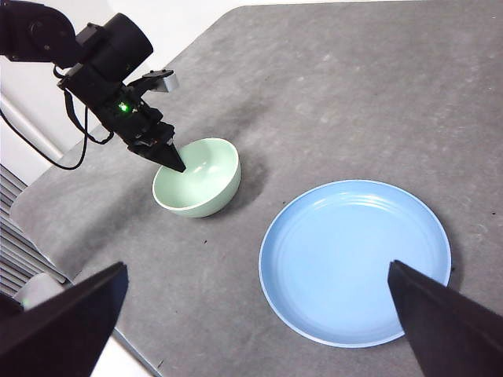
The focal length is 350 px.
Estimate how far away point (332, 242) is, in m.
0.42
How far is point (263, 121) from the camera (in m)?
0.62
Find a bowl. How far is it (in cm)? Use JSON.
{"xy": [206, 184], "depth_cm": 56.1}
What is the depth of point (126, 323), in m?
0.45
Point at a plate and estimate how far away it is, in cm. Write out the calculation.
Position in the image: (355, 263)
Endpoints: (292, 329), (411, 194)
Span in the image = √((411 - 292)² + (329 - 194)²) = 180 px
Real span ≈ 19.8 cm
Depth = focal length · real span / span in the image = 350 · 19.8 / 180 = 38.5 cm
